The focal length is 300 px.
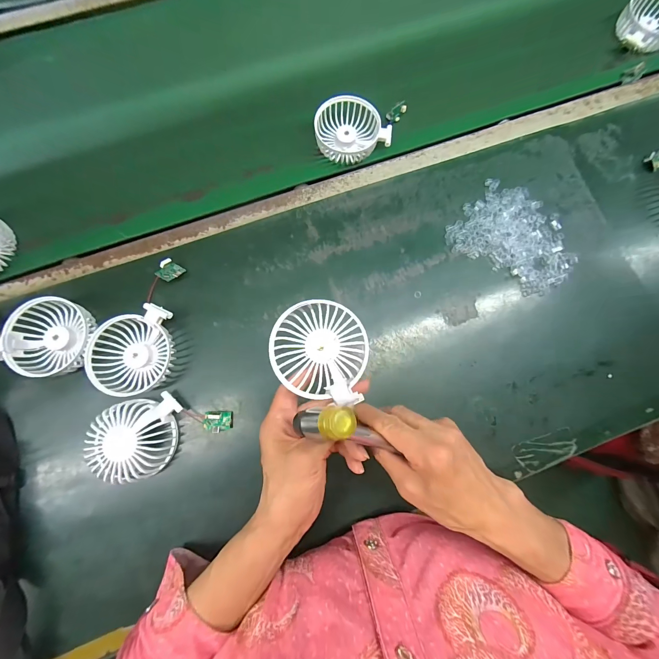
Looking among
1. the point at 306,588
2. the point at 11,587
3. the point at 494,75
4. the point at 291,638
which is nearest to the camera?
the point at 291,638

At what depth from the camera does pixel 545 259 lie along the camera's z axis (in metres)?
0.395

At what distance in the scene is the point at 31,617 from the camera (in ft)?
0.993

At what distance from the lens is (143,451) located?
1.047 ft

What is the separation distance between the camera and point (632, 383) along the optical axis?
0.373 m

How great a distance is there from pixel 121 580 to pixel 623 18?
101.9 centimetres

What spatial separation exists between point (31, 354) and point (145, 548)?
0.848 ft

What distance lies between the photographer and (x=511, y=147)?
1.419 ft

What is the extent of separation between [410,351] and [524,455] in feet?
0.583

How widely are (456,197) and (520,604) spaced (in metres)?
0.431

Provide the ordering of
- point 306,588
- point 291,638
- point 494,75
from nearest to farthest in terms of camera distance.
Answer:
point 291,638
point 306,588
point 494,75

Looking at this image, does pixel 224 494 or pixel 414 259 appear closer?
pixel 224 494

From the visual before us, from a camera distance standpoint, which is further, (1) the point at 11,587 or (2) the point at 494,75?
(2) the point at 494,75

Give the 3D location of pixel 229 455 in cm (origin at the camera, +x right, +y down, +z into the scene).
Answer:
(-11.6, 14.6, 34.9)

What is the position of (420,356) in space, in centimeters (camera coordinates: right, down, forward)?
(11.4, 3.4, 37.4)

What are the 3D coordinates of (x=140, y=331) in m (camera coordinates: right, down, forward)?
(-0.224, 0.002, 0.358)

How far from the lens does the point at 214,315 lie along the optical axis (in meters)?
0.377

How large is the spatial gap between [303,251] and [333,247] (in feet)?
0.130

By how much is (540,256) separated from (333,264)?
0.886 ft

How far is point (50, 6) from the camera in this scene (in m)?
0.471

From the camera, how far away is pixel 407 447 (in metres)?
0.237

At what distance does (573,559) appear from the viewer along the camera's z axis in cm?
24.3

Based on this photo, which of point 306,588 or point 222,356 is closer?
point 306,588
